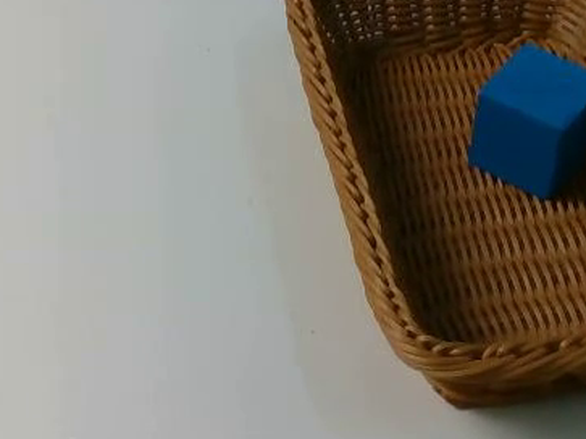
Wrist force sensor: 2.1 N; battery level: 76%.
> How far is the blue cube at (538, 118) away from point (62, 129)? Reply in plain English.
Best guess: 275 mm.
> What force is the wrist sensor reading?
The wrist force sensor reads 2.1 N.
> i need the depth for the basket at (330, 147)
Reply in plain English.
479 mm or so.
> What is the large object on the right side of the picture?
It is a brown woven basket.
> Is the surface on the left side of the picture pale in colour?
Yes, the surface on the left is pale.
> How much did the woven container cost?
I can't tell its price from the photo.
